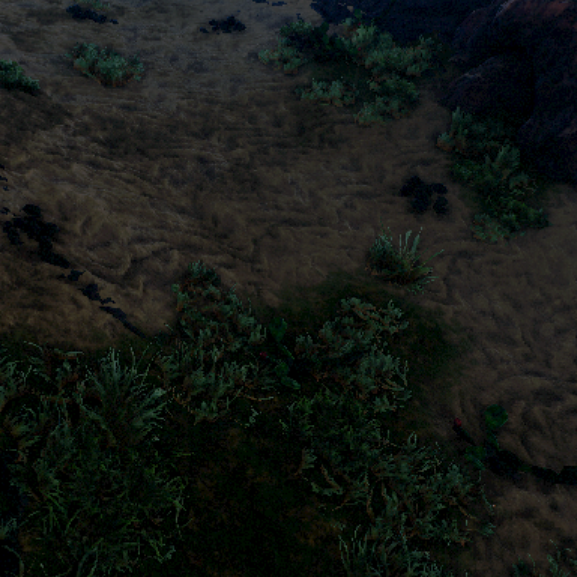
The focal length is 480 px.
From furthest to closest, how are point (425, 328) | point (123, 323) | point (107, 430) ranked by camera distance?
point (425, 328)
point (123, 323)
point (107, 430)

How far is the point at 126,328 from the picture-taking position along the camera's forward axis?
110 inches

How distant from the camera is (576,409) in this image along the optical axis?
13.2 ft

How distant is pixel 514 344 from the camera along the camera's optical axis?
4560 mm

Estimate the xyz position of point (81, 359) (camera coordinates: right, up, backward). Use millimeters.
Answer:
(-1064, -370, -2362)

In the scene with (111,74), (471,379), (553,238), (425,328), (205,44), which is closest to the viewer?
(471,379)

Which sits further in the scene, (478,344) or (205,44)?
(205,44)

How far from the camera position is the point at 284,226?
5.05 m

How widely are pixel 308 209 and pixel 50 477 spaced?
14.2 feet

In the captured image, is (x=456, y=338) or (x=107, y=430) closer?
(x=107, y=430)

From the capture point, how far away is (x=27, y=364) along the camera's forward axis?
6.93 feet

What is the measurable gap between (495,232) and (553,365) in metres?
2.02

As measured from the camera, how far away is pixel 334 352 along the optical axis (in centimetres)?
358

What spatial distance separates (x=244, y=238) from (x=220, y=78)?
4602mm

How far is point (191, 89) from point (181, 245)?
432cm

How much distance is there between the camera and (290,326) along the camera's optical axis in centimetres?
371

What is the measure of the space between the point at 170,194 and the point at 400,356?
2670 mm

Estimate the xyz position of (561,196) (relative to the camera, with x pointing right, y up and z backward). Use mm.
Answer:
(3495, 1127, -6785)

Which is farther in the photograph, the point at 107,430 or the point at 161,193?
the point at 161,193

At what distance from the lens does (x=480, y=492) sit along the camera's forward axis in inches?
113

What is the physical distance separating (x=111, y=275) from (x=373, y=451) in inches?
79.8

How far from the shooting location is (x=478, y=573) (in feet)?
8.27

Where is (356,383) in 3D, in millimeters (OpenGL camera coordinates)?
(478, -696, -3418)
